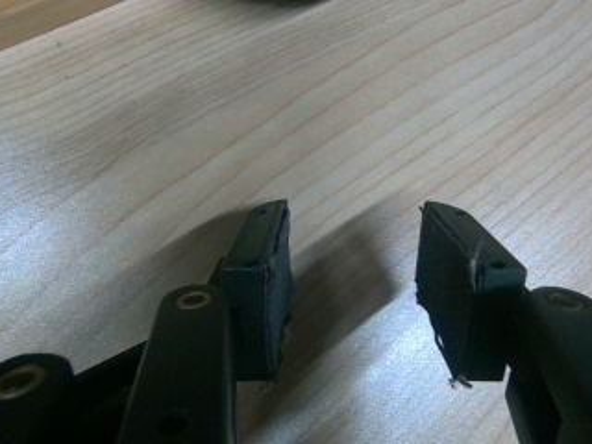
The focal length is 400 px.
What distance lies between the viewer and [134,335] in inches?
4.03

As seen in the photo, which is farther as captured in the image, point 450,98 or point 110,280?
point 450,98

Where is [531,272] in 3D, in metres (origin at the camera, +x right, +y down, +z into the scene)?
(0.075, 0.016, 0.123)

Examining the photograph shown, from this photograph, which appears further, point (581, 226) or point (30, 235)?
point (581, 226)

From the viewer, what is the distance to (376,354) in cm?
11.1

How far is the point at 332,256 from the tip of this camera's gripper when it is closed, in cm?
0.6

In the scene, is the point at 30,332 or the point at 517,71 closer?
the point at 30,332

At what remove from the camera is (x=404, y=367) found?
111 mm

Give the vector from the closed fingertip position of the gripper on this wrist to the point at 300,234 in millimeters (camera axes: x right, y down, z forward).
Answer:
(-15, -4, 1)

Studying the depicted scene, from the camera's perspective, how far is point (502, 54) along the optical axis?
0.14 metres

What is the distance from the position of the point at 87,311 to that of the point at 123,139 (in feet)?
0.15

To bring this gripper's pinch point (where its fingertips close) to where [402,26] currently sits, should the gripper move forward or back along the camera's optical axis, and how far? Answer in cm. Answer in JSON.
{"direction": "forward", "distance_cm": 2.0}

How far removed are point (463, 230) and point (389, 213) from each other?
4.0 centimetres

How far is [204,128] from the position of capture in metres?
0.12

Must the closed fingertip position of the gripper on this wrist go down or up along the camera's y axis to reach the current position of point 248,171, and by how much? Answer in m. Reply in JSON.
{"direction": "up", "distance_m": 0.022}

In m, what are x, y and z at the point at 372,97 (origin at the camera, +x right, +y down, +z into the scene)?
(0.024, -0.039, 0.126)

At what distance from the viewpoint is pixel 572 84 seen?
140mm

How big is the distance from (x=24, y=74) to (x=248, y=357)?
0.319ft

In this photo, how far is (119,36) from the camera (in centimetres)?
11.7

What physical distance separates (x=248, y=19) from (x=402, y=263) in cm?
8.8

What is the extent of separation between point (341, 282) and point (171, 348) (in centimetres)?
6.1

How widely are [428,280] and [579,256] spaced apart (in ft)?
0.24

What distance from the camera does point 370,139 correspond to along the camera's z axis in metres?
0.12

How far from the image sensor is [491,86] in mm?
134

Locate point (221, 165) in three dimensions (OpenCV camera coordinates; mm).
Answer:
(-21, -16, 114)
